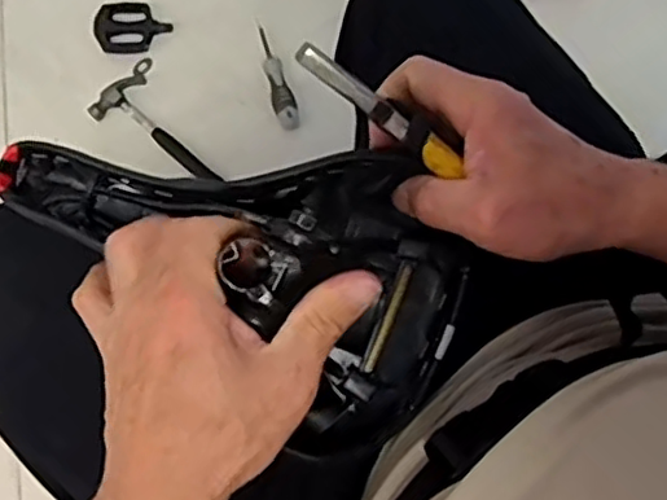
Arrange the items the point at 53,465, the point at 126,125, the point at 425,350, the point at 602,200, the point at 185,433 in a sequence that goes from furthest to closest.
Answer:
the point at 126,125
the point at 53,465
the point at 425,350
the point at 602,200
the point at 185,433

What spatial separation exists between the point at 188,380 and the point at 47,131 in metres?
0.93

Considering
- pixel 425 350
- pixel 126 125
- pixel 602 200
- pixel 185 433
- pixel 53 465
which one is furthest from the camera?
pixel 126 125

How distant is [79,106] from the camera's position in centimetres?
114.5

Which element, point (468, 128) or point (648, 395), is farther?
point (468, 128)

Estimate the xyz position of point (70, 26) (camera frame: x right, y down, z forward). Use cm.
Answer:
(-39.5, -33.6, 115.8)

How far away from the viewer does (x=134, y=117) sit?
114.4 cm

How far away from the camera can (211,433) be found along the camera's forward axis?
1.075 feet

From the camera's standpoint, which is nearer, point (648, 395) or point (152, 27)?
point (648, 395)

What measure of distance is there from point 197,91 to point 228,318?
0.88m

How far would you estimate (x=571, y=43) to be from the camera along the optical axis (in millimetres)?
1447

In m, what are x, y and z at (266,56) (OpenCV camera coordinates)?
(-0.102, -0.294, 1.171)

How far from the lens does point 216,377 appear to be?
1.085 ft

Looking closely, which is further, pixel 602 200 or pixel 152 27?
pixel 152 27

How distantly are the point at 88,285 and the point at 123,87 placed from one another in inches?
32.14

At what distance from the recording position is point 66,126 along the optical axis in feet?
3.75

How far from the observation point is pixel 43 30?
116.6cm

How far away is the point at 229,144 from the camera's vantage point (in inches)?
45.34

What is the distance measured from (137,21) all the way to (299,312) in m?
0.94

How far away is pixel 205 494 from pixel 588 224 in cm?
21.2

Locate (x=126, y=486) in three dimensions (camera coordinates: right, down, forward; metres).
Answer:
(-0.088, 0.100, 0.325)

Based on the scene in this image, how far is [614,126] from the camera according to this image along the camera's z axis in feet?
1.87
